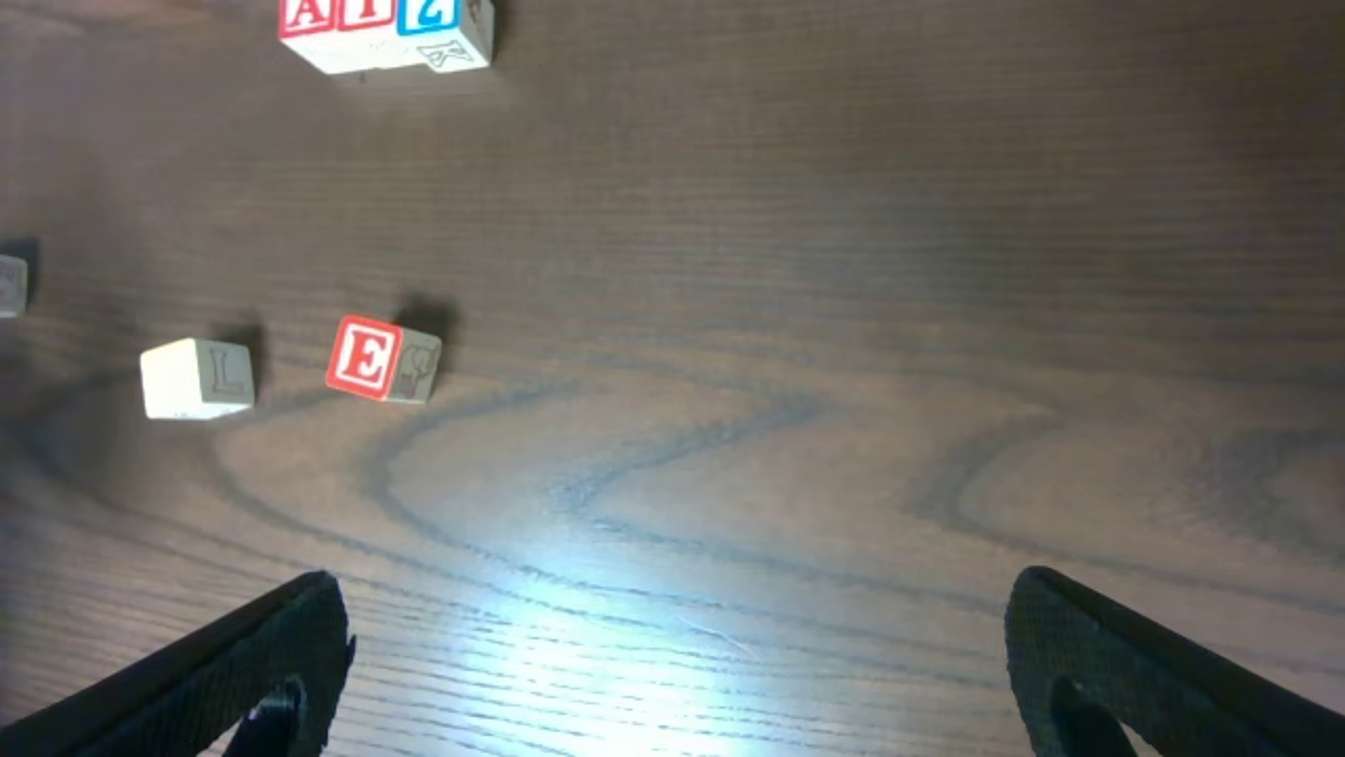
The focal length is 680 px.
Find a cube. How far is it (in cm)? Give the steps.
Pixel: (352, 34)
Opposite edges: (280, 36), (490, 36)
Size in pixels = 490 - 280 = 210 px
Physical size ≈ 9.2 cm
Depth = focal length · physical size / size in pixels = 680 · 9.2 / 210 = 29.8 cm
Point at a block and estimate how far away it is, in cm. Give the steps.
Pixel: (194, 369)
Opposite edges: (197, 339), (197, 419)
Size in pixels = 419 - 339 = 80 px
Physical size ≈ 3.6 cm
Depth = focal length · physical size / size in pixels = 680 · 3.6 / 80 = 30.6 cm
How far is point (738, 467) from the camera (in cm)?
26.6
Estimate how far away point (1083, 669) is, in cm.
7.5
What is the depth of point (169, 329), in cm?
33.5
